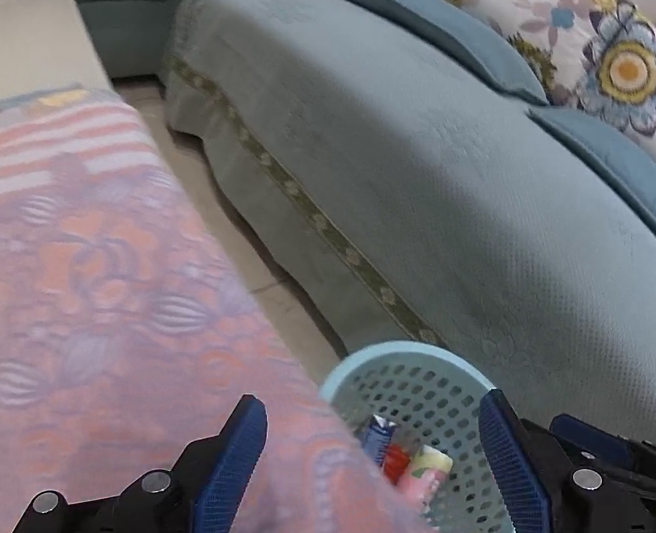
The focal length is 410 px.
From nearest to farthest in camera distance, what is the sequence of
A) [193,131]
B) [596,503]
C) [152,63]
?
[596,503]
[193,131]
[152,63]

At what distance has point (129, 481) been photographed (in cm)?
14.4

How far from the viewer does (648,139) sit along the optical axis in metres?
0.66

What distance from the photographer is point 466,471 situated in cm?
46.5

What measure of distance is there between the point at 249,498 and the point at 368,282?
0.46 m

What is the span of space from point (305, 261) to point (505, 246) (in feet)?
1.18

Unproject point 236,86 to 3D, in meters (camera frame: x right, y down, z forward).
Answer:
(-0.185, -0.351, 0.730)

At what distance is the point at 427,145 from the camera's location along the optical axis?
0.48 meters

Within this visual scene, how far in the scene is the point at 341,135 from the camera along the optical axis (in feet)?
1.84

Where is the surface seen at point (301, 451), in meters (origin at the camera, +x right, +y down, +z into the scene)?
(-0.014, 0.088, 0.181)

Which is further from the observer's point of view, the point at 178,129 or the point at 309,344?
the point at 178,129

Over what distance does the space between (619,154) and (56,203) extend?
84.4 cm

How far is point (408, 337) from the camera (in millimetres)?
570

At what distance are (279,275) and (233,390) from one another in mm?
616

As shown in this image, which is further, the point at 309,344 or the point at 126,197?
the point at 309,344

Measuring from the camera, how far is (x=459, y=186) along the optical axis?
1.492ft

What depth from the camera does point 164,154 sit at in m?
0.93

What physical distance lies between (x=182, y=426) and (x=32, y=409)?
7.7 centimetres

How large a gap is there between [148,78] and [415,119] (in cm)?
104.0

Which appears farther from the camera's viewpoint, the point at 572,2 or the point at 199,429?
the point at 572,2

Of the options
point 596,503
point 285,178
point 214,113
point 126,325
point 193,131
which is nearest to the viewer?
point 596,503

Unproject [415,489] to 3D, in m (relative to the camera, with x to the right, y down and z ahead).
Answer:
(0.105, 0.279, 0.449)

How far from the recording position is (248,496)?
15.8cm
